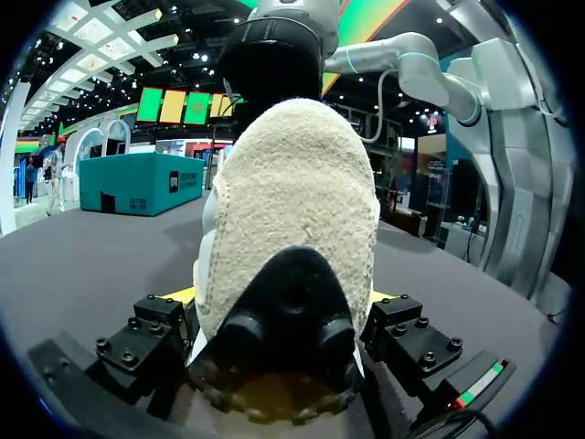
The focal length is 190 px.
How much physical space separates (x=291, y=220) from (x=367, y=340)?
67 mm

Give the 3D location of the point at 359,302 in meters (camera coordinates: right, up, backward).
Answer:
(0.025, -0.029, -0.059)

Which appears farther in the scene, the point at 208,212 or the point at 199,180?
the point at 199,180

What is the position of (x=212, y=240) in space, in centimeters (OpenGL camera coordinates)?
(-2.5, -0.7, -6.2)

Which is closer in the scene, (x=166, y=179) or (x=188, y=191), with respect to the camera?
(x=166, y=179)

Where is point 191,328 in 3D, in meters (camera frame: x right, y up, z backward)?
(-0.046, -0.053, -0.074)

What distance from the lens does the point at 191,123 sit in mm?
5045

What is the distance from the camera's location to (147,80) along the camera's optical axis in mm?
3982

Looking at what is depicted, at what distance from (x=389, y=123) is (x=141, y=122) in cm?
698.9

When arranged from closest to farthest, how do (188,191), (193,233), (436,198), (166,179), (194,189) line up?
1. (193,233)
2. (166,179)
3. (188,191)
4. (194,189)
5. (436,198)

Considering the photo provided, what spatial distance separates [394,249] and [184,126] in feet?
21.33

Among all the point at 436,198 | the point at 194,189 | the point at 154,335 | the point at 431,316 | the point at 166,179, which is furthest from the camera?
the point at 436,198

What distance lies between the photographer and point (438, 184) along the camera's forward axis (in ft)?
5.66

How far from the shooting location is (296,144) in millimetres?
66

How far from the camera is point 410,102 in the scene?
375.0 centimetres

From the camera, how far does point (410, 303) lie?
2.59 inches

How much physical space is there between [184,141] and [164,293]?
6175 mm

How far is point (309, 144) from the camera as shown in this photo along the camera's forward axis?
6.6cm

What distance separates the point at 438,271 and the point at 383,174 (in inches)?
108.50

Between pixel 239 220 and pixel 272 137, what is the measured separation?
3.2 cm

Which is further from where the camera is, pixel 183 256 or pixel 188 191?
pixel 188 191

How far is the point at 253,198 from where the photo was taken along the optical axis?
0.06 metres

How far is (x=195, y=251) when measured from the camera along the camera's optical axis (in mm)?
224
